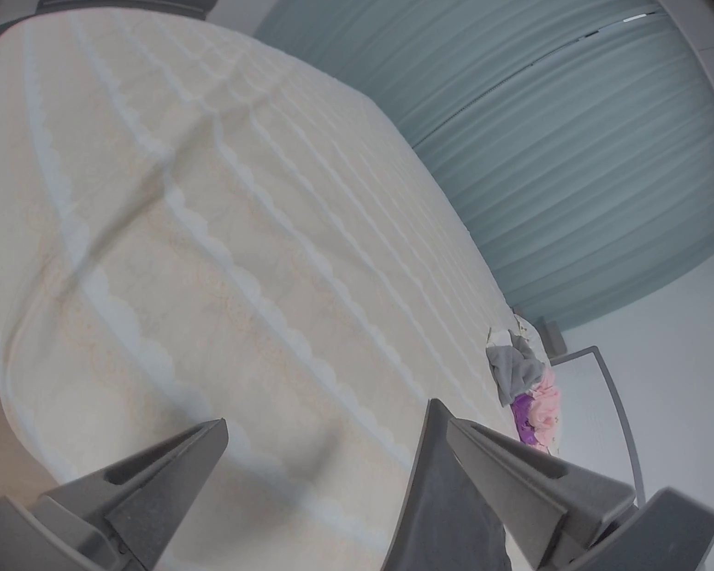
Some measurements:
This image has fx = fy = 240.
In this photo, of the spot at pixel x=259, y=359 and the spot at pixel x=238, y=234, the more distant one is the spot at pixel x=238, y=234.
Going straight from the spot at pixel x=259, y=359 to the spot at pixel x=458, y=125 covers 1663 mm.
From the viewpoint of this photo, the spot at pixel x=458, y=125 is 1260 mm away.
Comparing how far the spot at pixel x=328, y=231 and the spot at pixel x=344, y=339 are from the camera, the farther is the spot at pixel x=328, y=231.
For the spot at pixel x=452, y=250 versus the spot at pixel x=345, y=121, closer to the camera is the spot at pixel x=345, y=121.
